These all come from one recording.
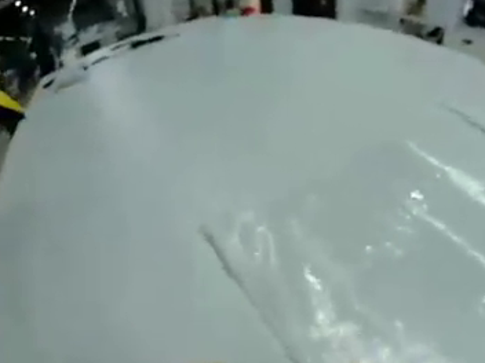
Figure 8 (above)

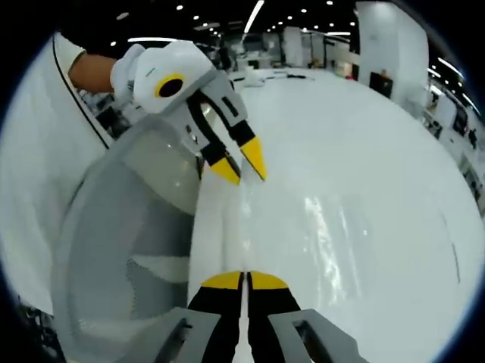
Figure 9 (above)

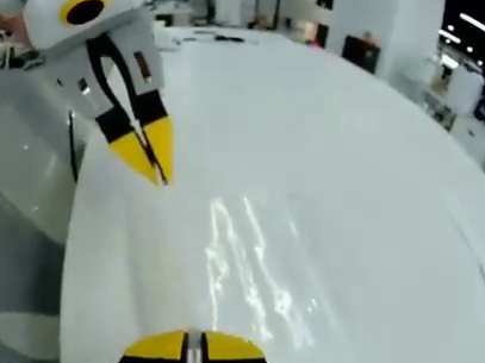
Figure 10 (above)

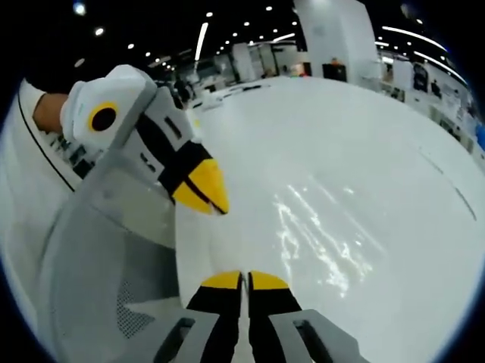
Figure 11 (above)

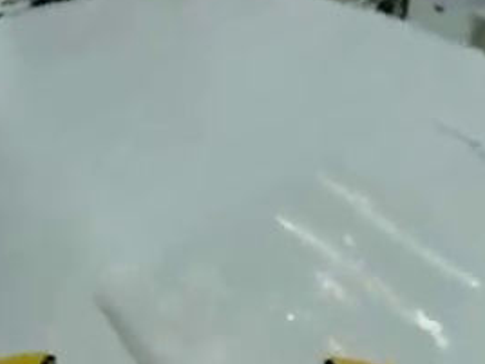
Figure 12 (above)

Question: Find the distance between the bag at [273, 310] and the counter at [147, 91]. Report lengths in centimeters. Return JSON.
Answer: {"estimate_cm": 31.8}

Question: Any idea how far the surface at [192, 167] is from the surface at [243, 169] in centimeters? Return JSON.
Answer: {"estimate_cm": 4.3}

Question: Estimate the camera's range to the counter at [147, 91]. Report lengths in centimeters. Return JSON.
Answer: {"estimate_cm": 44.0}

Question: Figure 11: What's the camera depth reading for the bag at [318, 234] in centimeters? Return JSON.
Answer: {"estimate_cm": 18.2}

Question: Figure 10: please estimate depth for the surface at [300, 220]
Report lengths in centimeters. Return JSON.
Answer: {"estimate_cm": 27.1}

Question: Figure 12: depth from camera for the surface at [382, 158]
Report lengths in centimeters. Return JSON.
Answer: {"estimate_cm": 36.1}

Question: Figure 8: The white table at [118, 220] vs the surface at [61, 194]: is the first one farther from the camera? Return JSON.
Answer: {"estimate": false}

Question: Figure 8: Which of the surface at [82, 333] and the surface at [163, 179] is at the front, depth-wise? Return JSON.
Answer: {"estimate": "surface at [82, 333]"}

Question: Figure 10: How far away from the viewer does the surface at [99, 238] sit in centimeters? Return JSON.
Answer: {"estimate_cm": 20.7}

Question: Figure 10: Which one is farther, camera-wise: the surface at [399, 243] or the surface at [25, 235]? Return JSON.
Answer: {"estimate": "surface at [399, 243]"}

